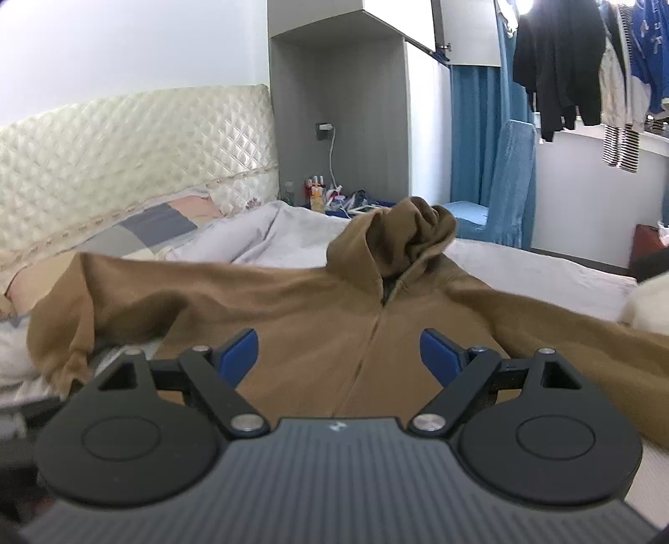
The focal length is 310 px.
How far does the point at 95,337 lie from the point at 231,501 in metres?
0.518

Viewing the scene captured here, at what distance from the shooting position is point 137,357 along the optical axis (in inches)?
2.94

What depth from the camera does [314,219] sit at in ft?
2.878

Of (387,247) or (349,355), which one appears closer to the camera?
(349,355)

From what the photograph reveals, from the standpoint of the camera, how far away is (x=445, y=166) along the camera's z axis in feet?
6.269

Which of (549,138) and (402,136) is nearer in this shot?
(549,138)

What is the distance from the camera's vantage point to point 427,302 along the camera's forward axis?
517 millimetres

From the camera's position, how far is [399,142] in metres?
1.387

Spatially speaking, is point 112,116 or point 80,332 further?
point 112,116

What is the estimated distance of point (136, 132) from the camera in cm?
76.0

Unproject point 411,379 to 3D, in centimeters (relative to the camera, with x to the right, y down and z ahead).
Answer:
(8.7, 14.6, 35.8)

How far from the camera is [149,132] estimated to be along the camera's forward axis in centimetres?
79.7

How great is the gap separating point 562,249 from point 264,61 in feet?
7.399

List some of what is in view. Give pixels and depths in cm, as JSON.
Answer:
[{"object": "quilted cream headboard", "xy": [126, 138], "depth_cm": 73.8}, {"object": "hoodie", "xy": [326, 318], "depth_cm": 50.5}, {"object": "rumpled pale blanket", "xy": [268, 239], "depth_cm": 78.8}, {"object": "blue-covered chair", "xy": [502, 188], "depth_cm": 132.2}]

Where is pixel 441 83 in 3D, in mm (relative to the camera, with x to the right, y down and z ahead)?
(631, -1107, 1642)

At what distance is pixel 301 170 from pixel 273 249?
0.770m

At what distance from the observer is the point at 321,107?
4.790 feet

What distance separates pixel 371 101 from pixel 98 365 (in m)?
1.478
